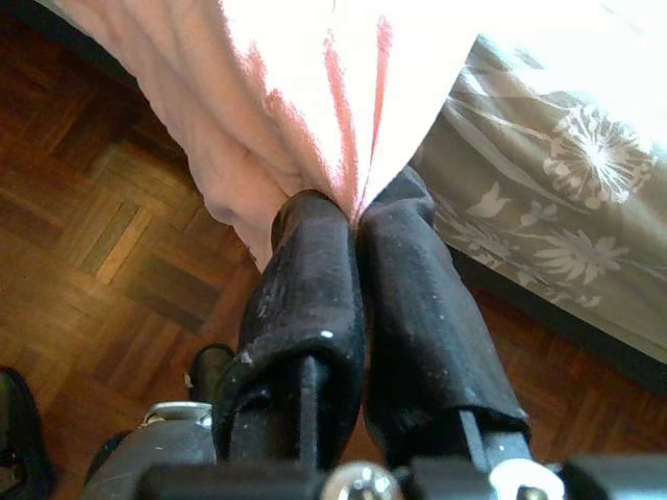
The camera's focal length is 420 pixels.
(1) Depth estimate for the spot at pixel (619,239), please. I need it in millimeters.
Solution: 377 millimeters
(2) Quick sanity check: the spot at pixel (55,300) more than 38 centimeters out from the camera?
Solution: Yes
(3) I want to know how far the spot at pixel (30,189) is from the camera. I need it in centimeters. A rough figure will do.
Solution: 63 centimeters
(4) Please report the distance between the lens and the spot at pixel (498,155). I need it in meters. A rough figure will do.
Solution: 0.35 meters
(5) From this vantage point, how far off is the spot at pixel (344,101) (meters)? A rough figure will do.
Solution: 0.08 meters
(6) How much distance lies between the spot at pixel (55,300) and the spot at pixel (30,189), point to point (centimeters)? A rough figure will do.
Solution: 18 centimeters
